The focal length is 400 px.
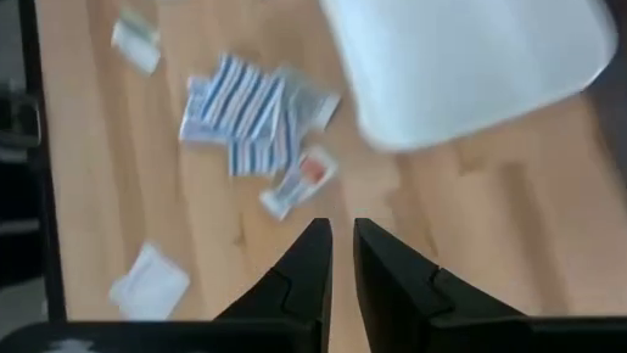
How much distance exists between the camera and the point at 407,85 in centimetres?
30.2

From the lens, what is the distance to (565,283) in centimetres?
26.5

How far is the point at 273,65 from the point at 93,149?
0.626 feet

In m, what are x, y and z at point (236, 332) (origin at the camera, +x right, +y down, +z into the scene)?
(-0.007, 0.013, 0.034)

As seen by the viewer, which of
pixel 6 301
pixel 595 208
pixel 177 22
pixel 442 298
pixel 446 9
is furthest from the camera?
pixel 6 301

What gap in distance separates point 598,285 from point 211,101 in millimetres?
315

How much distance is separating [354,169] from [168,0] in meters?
0.241

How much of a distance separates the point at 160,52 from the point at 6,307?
1371 millimetres

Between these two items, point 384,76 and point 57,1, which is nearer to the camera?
point 384,76

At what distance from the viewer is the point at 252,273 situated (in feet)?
1.048

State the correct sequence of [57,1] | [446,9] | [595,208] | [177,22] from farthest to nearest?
[57,1] → [177,22] → [446,9] → [595,208]

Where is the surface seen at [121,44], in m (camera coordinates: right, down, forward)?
(-0.184, -0.126, 0.374)

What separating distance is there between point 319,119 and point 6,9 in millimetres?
1745

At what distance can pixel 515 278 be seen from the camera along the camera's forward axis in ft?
0.894

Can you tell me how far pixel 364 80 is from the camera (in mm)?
308

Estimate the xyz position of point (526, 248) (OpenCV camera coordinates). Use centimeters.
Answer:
(14.7, 5.0, 27.3)

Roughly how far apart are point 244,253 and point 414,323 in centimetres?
27.1

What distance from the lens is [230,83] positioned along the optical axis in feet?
1.089

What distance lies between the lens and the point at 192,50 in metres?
0.357

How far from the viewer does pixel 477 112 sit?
285mm

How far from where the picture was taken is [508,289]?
0.273m

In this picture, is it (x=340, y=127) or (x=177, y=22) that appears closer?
(x=340, y=127)

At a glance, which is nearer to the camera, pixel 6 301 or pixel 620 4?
pixel 620 4
